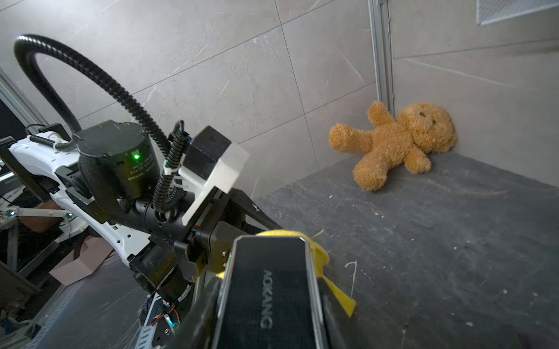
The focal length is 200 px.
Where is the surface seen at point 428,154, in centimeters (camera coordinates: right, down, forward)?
(43.5, -5.1, 53.3)

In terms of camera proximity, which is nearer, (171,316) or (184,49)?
(171,316)

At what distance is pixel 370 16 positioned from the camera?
59.5 centimetres

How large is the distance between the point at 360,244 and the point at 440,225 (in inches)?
5.77

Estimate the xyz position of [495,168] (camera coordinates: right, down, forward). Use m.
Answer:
(0.487, -0.013, 0.420)

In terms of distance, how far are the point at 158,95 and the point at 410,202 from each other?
2.403 ft

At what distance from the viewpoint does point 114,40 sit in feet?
1.776

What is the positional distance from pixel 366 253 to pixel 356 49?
1.905ft

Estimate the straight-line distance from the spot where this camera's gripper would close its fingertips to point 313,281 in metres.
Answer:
0.028

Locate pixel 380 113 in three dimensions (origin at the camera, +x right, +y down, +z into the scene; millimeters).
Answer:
(314, -161, 554)

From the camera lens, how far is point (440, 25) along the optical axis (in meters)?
0.452

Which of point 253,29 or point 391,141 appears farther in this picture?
point 253,29

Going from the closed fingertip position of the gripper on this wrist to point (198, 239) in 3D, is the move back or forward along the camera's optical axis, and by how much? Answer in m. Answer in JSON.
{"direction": "forward", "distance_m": 0.095}

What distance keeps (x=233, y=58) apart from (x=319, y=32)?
27.3 cm

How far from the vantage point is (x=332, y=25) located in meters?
0.593

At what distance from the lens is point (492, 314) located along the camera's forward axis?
25.0 centimetres

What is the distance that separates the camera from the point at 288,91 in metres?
0.644

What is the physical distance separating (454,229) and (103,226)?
650 millimetres

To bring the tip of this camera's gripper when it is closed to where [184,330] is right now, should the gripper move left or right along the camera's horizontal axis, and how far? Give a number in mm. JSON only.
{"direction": "left", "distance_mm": 28}

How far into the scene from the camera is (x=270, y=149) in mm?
706

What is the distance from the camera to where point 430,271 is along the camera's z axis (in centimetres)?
31.3

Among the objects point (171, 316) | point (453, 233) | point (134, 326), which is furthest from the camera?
point (134, 326)

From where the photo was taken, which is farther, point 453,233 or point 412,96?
point 412,96

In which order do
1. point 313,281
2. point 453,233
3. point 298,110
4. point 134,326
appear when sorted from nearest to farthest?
point 313,281, point 453,233, point 134,326, point 298,110

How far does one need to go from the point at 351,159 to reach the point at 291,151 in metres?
0.210

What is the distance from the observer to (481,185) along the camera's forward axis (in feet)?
1.315

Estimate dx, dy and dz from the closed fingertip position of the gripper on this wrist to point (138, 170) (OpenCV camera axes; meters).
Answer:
(-0.124, -0.054, 0.090)
